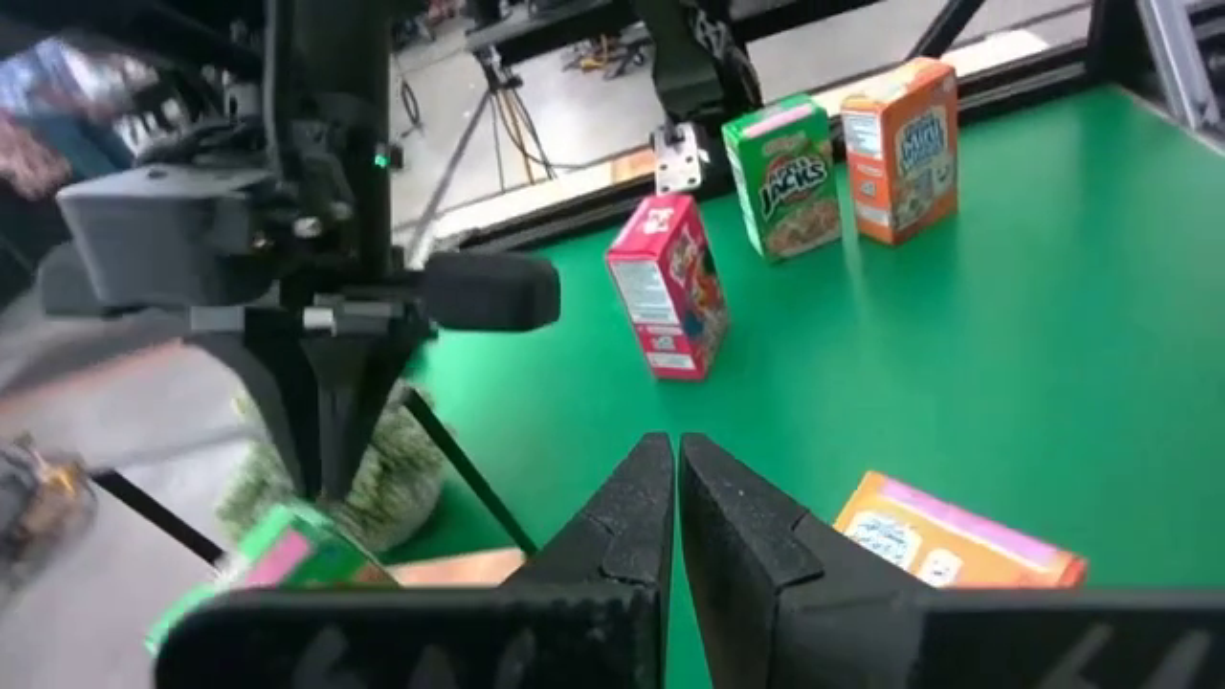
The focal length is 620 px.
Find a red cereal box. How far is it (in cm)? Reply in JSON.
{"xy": [661, 261], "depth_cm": 40.5}
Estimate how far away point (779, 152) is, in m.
0.482
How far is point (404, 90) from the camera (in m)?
4.852
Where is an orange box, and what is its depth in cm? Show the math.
Position in the image: (900, 115)
Edge pixels: (899, 67), (899, 242)
Apparent size = 242 - 67 = 175 px
Physical size ~ 13.1 cm
Depth = focal length * physical size / apparent size = 620 * 13.1 / 175 = 46.4 cm
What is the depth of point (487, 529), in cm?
43.8
